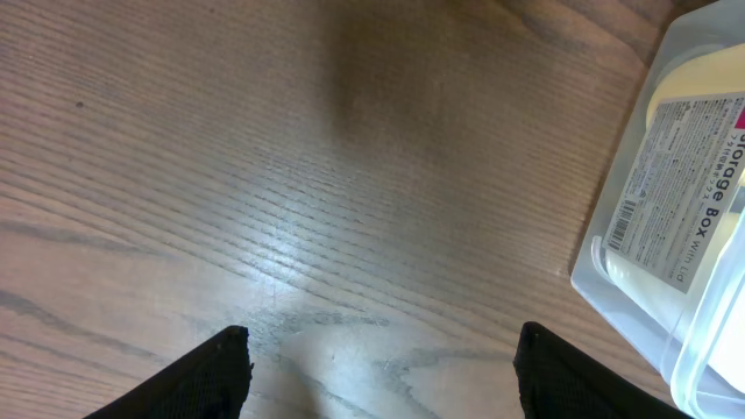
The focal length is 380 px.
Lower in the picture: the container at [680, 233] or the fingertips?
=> the fingertips
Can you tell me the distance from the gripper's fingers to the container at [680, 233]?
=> 5.9 in
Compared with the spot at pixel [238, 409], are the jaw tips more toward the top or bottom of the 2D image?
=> top
